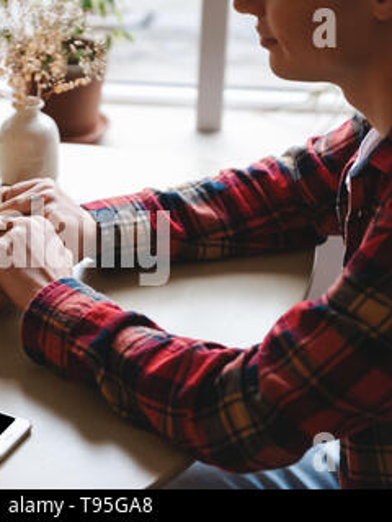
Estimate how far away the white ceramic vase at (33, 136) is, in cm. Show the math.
Endpoints: (29, 96), (29, 180)
Physical span ≈ 13.6 cm
Apparent span = 180 - 96 = 84 px
Focal length ≈ 930 px
Distance = focal length * physical span / apparent span = 930 * 13.6 / 84 = 150.6 cm
